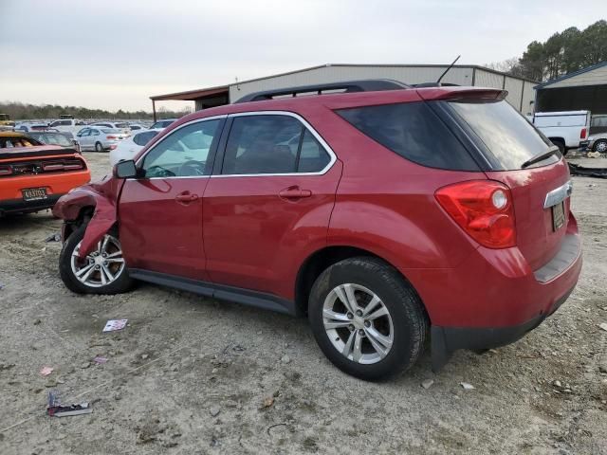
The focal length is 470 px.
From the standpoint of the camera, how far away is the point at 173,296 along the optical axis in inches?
178

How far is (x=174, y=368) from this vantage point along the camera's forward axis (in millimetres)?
3193

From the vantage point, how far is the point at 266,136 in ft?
10.8

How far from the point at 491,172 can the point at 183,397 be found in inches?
86.6

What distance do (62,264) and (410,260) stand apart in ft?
11.7

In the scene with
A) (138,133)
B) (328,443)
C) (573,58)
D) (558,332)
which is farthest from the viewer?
(573,58)

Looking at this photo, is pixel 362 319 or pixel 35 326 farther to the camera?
pixel 35 326

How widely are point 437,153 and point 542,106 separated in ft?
108

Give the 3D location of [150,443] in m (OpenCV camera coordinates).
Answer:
(-0.81, 1.14, 2.46)

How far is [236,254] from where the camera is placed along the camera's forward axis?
11.2 feet

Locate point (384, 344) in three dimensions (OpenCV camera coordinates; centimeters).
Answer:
(48, 70, 279)

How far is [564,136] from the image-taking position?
19.9m

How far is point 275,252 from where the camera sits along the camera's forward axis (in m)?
3.17

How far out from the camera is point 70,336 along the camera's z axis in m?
3.72

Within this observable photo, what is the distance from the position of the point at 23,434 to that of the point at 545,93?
34280 millimetres

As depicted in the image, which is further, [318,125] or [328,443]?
[318,125]

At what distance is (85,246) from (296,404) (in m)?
2.66

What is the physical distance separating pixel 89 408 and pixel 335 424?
4.76ft

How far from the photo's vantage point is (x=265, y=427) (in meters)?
2.57

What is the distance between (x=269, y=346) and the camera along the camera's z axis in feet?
11.4

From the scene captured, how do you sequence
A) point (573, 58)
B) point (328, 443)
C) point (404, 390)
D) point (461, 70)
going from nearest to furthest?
point (328, 443) → point (404, 390) → point (461, 70) → point (573, 58)

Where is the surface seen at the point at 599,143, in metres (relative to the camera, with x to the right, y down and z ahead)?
(13.69, -3.88, 21.62)

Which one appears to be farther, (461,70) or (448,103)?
(461,70)
